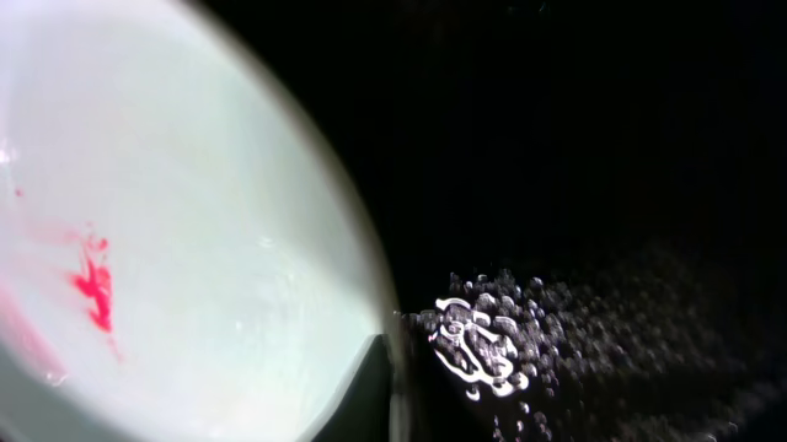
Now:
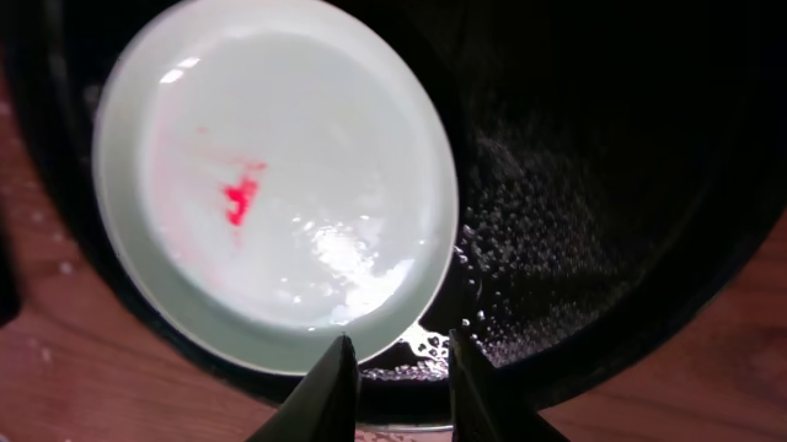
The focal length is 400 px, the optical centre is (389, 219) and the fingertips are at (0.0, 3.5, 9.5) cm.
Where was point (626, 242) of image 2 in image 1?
[757, 319]
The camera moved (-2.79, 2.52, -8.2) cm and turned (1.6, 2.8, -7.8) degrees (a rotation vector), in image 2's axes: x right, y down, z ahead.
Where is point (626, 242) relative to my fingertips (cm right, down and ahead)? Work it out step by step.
In image 1: (757, 319)
Lens distortion: small
Without the rotation = (757, 319) rotated by (-1.6, -2.8, 7.8) degrees = (709, 373)
Shift in y = 373 - 242 = 131 px
Pixels from centre = 373 - 219 = 154 px
Depth = (focal length · move down - pixels from centre · move ahead) / shift = (400 · 2.52 - 154 · (-8.2)) / 131 = (1008 - (-1262.8)) / 131 = 2270.8 / 131 = 17.3 cm
Right of the camera = (x - centre x) · depth / focal length = (626 - 389) · 17.3 / 400 = 10.3 cm
Down from the camera = (y - centre y) · depth / focal length = (242 - 219) · 17.3 / 400 = 1.0 cm
From the fingertips = (right, down, depth) - fingertips = (10.3, 1.0, 17.3) - (0.0, 3.5, 9.5) = (10.3, -2.5, 7.8) cm
Between the fingers? no
